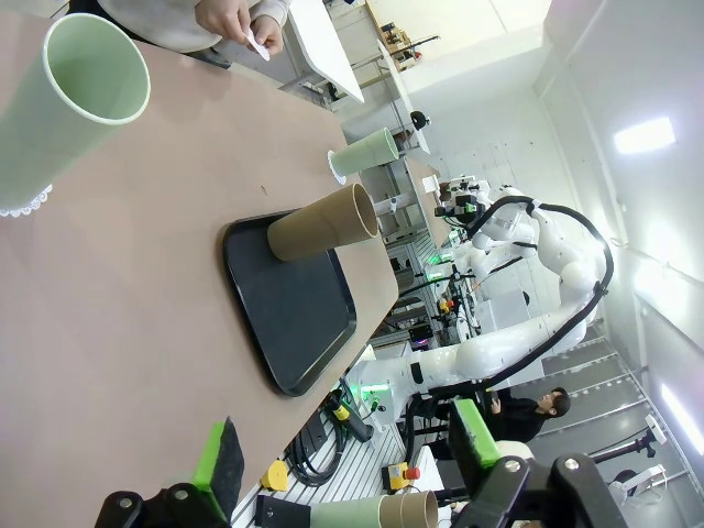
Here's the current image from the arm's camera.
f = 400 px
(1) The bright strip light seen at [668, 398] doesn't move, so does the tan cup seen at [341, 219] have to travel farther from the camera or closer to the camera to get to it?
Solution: farther
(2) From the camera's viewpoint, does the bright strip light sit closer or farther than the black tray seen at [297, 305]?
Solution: farther
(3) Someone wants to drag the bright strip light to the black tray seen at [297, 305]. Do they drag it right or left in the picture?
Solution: left
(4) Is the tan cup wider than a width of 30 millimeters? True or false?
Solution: true
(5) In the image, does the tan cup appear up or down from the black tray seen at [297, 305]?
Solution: up
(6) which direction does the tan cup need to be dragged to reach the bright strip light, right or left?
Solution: right
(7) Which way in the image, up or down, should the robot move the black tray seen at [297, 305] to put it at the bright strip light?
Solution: down
